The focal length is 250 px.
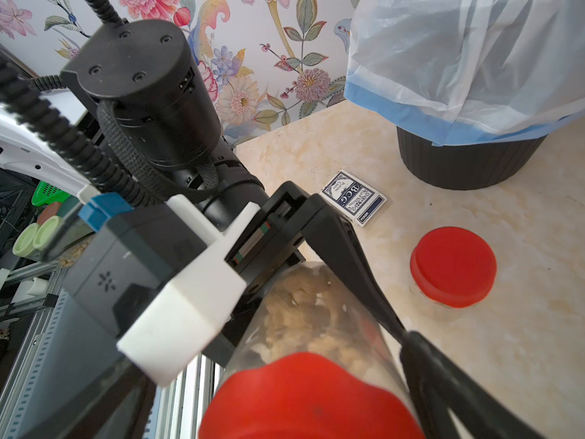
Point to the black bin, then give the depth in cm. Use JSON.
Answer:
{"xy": [462, 164], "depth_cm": 34.4}

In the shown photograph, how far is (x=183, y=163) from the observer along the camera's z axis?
5.47 inches

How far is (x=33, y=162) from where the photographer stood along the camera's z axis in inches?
8.60

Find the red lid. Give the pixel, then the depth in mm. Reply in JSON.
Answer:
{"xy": [310, 395], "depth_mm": 62}

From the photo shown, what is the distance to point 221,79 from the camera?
58.1 cm

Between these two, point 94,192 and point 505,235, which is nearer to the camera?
point 94,192

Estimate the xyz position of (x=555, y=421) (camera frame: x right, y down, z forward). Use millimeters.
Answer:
(265, 190, 269)

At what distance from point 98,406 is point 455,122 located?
0.334 meters

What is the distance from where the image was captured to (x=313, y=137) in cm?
57.4

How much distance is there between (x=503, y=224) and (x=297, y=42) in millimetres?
502

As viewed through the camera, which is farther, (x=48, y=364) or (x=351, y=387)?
(x=48, y=364)

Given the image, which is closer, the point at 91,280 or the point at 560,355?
the point at 91,280

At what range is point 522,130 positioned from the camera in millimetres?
248

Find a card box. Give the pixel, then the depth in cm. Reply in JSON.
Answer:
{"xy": [354, 198], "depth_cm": 44.3}

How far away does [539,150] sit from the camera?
15.21 inches

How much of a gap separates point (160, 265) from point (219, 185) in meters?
0.102

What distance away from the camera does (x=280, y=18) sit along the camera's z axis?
49.4cm

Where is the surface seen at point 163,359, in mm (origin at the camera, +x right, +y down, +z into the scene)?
(-35, 36, 67)

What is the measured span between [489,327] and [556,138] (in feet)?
0.959

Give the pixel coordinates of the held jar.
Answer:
(302, 311)

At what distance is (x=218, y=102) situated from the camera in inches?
24.71
